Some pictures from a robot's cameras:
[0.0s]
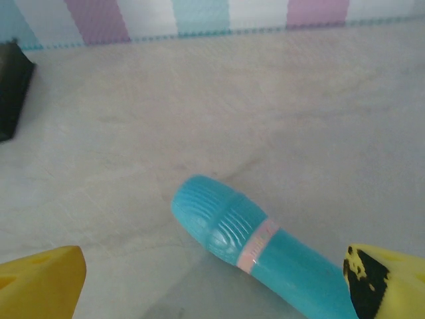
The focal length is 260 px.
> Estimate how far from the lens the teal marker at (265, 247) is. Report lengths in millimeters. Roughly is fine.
150 mm
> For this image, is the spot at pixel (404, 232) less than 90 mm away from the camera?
No
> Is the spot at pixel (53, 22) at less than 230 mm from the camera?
No
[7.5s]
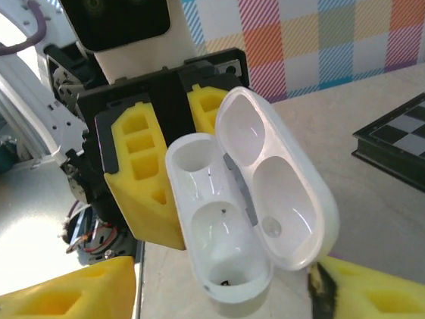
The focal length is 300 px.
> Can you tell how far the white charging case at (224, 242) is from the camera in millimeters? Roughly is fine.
84 mm
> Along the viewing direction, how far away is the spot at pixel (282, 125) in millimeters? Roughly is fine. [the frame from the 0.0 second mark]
264 mm
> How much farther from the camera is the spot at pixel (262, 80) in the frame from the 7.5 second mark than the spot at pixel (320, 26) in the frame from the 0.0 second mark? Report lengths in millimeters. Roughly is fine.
338 mm
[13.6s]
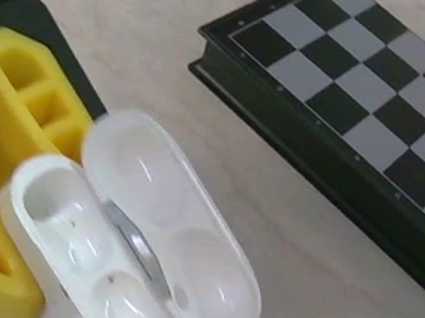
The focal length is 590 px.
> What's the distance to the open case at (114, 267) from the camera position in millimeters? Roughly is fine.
136 mm
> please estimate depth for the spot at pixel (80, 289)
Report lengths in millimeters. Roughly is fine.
127 mm
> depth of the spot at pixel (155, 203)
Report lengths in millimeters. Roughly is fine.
137 mm
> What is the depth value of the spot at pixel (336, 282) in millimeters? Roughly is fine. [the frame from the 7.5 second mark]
72 mm
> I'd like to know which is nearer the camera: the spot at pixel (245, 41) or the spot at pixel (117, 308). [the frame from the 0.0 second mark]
The spot at pixel (117, 308)
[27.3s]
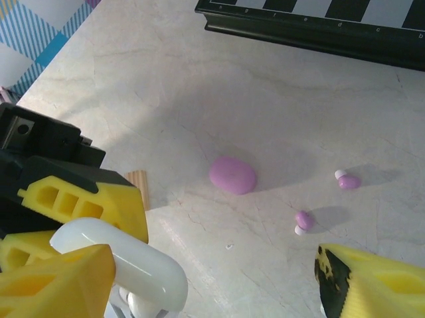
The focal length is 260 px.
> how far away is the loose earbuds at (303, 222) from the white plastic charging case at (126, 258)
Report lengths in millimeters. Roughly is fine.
239 mm
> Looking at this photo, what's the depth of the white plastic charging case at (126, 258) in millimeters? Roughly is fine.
98 mm
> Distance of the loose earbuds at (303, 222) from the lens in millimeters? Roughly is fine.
291 mm
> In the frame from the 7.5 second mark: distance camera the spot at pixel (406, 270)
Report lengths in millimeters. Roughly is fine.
330 mm
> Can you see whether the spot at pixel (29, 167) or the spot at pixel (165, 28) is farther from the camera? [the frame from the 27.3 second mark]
The spot at pixel (165, 28)
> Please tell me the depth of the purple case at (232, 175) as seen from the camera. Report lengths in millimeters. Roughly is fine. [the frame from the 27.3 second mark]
328 mm
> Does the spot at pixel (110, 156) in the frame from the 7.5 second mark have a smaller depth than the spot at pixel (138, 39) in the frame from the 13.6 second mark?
Yes
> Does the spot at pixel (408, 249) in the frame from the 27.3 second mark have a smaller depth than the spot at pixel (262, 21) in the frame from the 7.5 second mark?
Yes
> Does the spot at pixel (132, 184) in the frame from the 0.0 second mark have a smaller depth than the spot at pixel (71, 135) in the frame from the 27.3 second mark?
No
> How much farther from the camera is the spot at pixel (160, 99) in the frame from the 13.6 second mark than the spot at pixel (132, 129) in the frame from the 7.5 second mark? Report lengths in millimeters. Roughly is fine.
343 mm
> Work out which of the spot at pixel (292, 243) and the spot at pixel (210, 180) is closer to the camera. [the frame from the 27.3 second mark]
The spot at pixel (292, 243)
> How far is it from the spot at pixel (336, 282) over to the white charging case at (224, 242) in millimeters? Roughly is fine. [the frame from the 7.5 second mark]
30 mm
